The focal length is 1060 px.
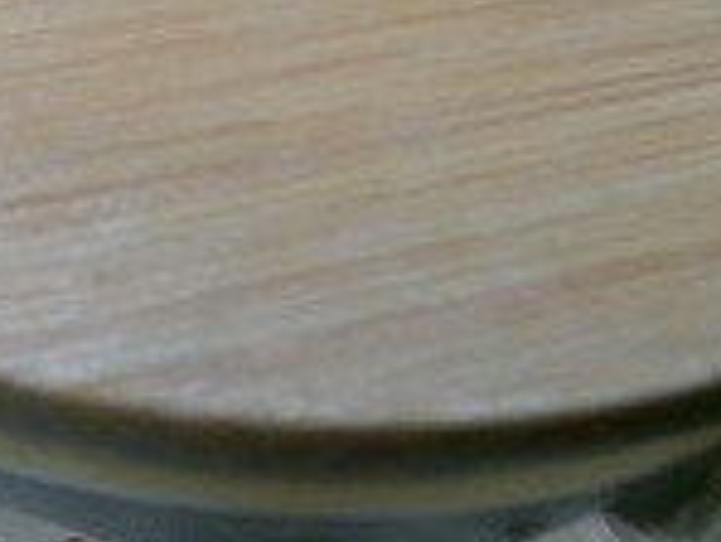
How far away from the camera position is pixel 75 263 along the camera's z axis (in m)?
0.04

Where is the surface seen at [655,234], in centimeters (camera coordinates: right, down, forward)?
(1.2, -0.2, 4.9)

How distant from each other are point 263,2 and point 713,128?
0.02 metres

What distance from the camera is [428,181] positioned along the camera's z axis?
5.0 cm

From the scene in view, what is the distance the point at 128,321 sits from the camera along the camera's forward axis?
0.04m

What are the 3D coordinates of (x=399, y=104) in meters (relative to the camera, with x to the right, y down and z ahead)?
(0.002, -0.008, 0.053)

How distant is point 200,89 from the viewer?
0.05 meters

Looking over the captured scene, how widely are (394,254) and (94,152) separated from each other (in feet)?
0.05

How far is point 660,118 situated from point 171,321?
0.03 meters

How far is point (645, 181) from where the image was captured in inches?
2.02

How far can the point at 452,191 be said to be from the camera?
49mm

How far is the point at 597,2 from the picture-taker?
6.2 cm

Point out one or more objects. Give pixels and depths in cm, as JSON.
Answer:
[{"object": "round bamboo lid", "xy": [331, 65], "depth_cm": 5.5}]

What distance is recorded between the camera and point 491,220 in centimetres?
4.8

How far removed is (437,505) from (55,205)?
0.067ft
